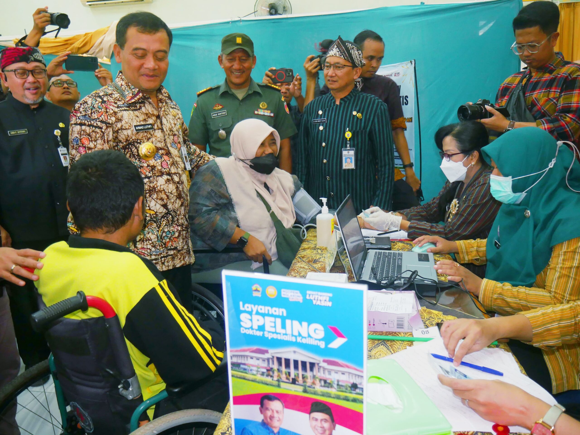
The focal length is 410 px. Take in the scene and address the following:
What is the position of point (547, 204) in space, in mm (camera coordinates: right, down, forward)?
(913, -45, 1444)

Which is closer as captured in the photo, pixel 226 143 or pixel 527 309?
pixel 527 309

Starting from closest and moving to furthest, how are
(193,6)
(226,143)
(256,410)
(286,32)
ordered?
(256,410)
(226,143)
(286,32)
(193,6)

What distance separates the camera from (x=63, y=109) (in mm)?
2482

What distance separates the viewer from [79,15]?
6.78 m

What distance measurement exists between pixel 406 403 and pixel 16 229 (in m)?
2.34

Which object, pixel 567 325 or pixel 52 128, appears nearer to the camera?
pixel 567 325

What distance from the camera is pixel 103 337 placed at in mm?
1014

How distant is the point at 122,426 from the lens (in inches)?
43.5

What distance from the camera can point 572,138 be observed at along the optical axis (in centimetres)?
238

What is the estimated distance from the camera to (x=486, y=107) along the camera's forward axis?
2539 millimetres

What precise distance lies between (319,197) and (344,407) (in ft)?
7.42

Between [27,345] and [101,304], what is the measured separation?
6.11 feet

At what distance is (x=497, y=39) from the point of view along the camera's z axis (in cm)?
342

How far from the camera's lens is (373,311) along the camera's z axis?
1.17 metres

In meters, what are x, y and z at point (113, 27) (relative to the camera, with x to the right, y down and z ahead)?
(-1.83, -1.98, 4.24)

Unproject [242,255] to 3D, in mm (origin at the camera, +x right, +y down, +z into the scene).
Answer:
(-269, 216, 2320)

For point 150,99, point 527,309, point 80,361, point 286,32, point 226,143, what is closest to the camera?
point 80,361

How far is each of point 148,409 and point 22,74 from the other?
204 cm

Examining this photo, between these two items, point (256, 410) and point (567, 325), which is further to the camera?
point (567, 325)

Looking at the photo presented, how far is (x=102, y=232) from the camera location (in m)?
1.24

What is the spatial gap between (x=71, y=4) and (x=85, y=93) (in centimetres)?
329

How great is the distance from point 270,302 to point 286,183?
6.00ft
